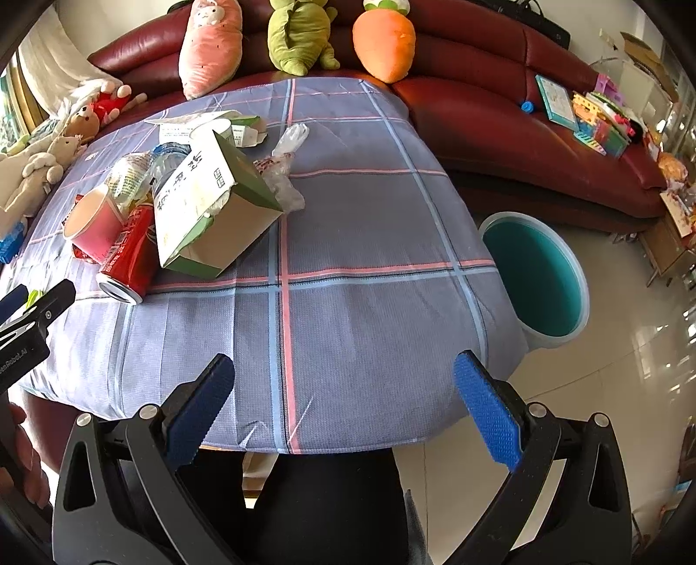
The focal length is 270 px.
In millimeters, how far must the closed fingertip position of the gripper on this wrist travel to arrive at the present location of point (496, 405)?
77

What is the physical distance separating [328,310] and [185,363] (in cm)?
13.2

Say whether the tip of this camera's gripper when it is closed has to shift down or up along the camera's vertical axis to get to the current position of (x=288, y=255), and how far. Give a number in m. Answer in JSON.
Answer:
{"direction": "up", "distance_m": 0.060}

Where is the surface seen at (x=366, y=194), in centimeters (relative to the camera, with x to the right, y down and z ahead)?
(2.5, -9.7, 29.1)

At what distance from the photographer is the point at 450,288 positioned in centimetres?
23.2

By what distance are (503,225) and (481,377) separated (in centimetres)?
39.5

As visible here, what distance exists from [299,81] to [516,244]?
594 millimetres

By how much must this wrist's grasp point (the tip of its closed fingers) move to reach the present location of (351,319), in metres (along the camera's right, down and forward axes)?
(0.005, -0.006, 0.087)

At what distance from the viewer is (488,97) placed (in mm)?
759

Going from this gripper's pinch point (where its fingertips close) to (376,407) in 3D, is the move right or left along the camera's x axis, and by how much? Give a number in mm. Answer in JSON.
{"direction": "right", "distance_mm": 23}

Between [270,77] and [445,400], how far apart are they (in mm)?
1007

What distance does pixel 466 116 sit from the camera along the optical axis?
1.996 feet

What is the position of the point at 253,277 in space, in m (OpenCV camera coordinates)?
(-0.081, -0.003, 0.234)

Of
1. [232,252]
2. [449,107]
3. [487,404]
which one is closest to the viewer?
[487,404]

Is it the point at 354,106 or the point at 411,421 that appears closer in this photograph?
the point at 411,421

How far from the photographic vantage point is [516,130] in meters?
0.608

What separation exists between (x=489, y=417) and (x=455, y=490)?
69.4cm

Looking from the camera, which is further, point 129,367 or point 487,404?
point 129,367

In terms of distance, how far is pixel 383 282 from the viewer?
0.768ft

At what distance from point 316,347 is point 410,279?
0.335ft

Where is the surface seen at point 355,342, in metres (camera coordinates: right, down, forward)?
(0.009, 0.048, 0.207)

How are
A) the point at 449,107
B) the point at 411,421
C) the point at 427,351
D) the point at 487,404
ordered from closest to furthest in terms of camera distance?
the point at 487,404
the point at 411,421
the point at 427,351
the point at 449,107

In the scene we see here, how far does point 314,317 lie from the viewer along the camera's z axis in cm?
21.6

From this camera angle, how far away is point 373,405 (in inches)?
7.19

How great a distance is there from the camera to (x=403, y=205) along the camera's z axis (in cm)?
28.5

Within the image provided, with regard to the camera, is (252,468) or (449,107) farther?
(449,107)

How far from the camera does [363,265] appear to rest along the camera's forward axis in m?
0.242
